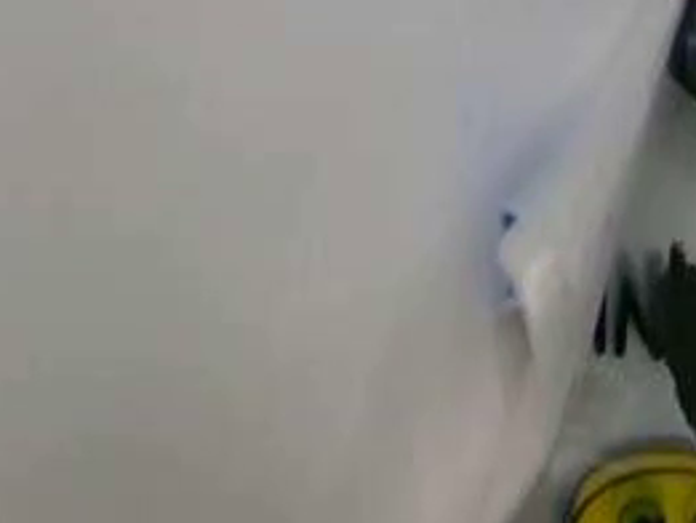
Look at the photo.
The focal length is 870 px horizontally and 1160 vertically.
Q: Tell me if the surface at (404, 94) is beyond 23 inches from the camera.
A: no
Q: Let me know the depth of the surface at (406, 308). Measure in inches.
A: It's 16.3 inches away.
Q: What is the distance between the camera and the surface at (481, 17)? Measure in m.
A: About 0.405 metres from the camera.
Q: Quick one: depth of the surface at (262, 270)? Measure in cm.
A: About 39.4 centimetres.
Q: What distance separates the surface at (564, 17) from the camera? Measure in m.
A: Maybe 0.415 metres.
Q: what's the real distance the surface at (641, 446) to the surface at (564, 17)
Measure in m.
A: roughly 0.159 metres
